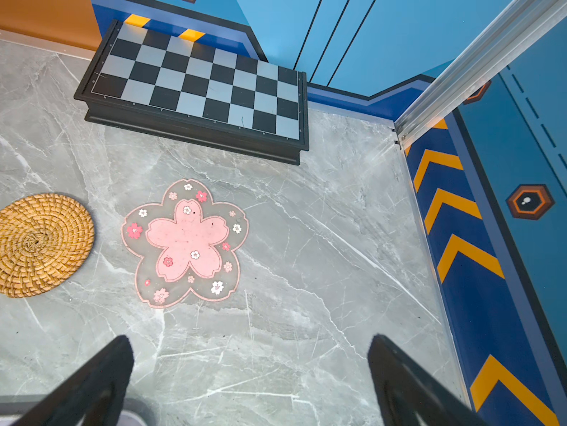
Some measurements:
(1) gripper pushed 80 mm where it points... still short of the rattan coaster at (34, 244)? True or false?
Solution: true
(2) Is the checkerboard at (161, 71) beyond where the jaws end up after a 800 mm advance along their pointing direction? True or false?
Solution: false
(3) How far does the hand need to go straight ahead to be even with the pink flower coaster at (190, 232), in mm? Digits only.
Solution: 199
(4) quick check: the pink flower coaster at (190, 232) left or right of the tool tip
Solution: left
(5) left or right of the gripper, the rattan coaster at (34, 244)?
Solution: left
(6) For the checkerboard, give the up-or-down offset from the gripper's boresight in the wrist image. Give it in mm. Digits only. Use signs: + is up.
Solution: 96
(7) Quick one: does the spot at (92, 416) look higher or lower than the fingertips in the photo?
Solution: lower
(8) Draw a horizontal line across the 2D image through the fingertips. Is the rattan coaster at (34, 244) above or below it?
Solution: above
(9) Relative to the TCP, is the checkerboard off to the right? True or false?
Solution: false
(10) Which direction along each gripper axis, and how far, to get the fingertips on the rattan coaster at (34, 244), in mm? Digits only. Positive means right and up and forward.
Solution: (-228, -62, 156)
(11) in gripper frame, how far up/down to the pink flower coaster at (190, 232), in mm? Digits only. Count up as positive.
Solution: -75
